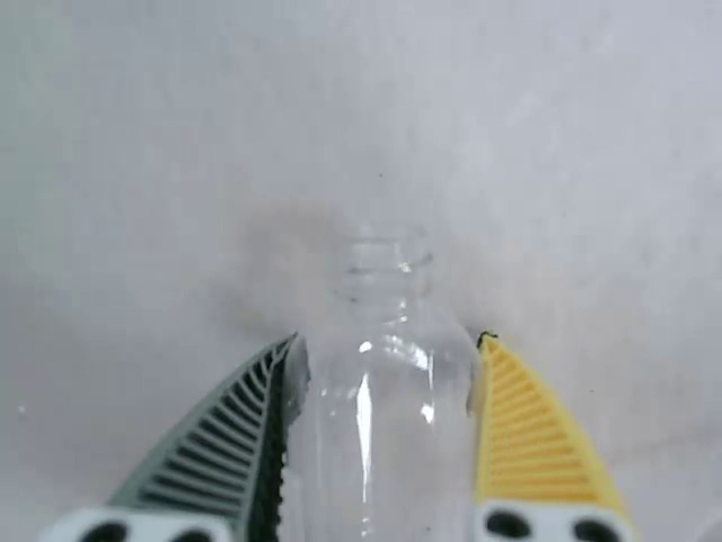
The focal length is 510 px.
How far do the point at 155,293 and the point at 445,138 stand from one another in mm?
90

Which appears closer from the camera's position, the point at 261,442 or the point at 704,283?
the point at 261,442

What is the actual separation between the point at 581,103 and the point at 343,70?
60mm

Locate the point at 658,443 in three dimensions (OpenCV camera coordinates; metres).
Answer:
(0.084, 0.049, 0.146)

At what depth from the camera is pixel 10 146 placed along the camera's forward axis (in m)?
0.138

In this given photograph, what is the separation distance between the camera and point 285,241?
0.139 meters

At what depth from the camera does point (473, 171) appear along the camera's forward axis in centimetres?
13.3

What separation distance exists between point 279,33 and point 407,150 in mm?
43

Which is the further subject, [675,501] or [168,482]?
[675,501]

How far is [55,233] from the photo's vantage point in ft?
0.462

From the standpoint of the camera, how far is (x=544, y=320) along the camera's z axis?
14.0 cm

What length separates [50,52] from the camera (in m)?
0.132

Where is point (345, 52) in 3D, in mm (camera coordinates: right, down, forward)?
(-4, -55, 128)

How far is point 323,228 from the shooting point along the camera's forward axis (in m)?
0.138

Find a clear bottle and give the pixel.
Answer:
[382,407]

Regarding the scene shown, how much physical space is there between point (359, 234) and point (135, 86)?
0.069 meters

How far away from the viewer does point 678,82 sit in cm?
12.6
